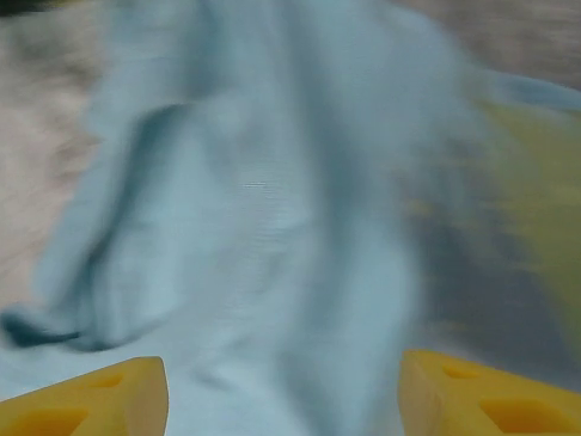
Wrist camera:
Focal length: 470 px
**Question:** How far is the point at x=135, y=268 beyond the point at x=320, y=130 as seen from the camera in centimeters? Round it. Answer in JSON.
**Answer:** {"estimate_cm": 4}

**Question:** The point at x=360, y=428 vs the point at x=122, y=392, which is nearer the lens? Answer in JSON.
**Answer:** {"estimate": "point at x=122, y=392"}

**Question:** In this picture, how far from the camera is the point at x=250, y=183 in centimeters? Round it. Answer in JSON.
**Answer:** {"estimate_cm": 22}

**Question:** What's the depth of the point at x=271, y=195 in this frame in centimeters? Round it. Answer in JSON.
**Answer:** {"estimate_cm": 21}

